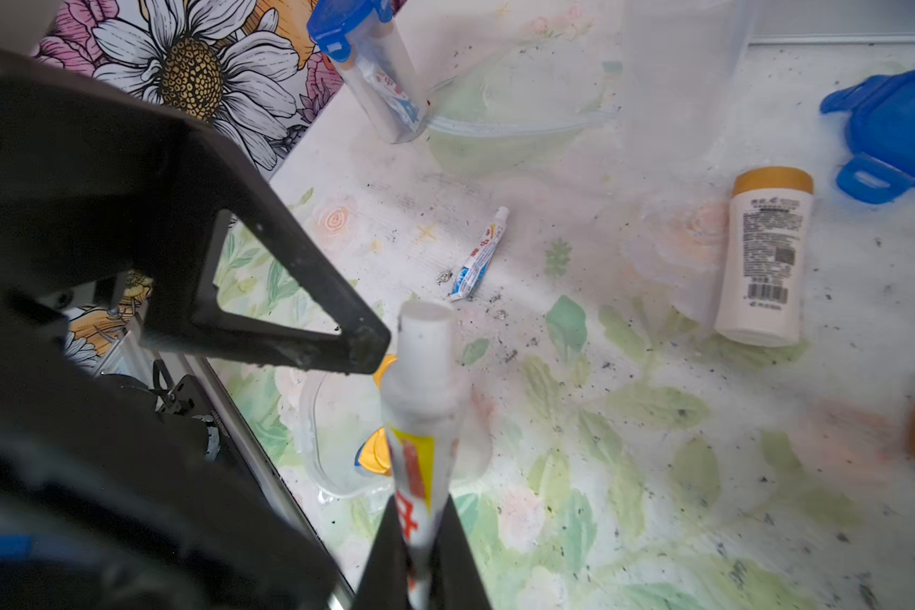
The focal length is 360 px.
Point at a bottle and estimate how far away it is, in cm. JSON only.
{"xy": [773, 196], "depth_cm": 24.4}
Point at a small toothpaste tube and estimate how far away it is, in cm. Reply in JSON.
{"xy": [475, 265], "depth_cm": 33.0}
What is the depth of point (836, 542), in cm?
19.3
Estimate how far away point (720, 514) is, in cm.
21.5
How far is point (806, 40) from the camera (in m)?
0.296
